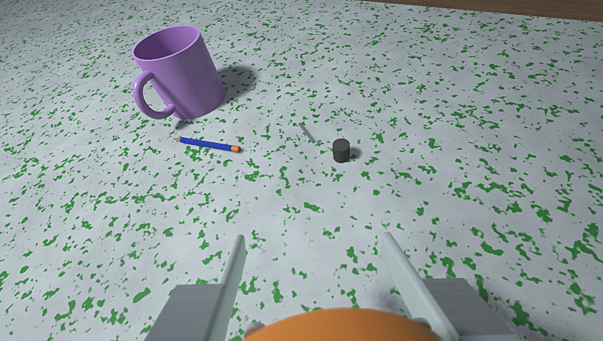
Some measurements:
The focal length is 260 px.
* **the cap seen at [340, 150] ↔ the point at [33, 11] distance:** 106.4 cm
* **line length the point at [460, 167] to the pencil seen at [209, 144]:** 26.6 cm
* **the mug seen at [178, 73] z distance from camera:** 30.1 cm
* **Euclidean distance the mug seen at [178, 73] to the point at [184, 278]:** 22.3 cm
